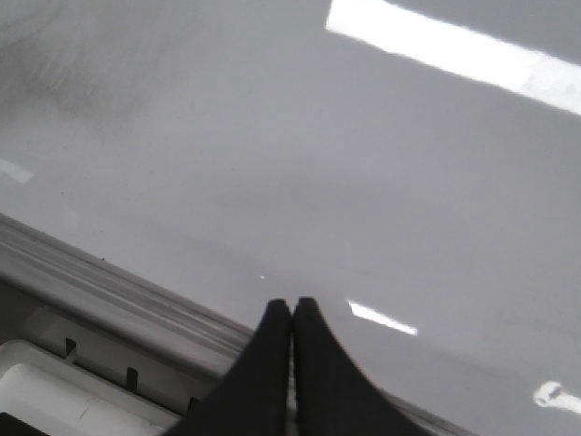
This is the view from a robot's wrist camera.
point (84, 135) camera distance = 17.3cm
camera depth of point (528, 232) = 16.1cm
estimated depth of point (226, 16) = 17.2cm
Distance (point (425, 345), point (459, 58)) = 10.4cm
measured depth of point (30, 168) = 17.3cm
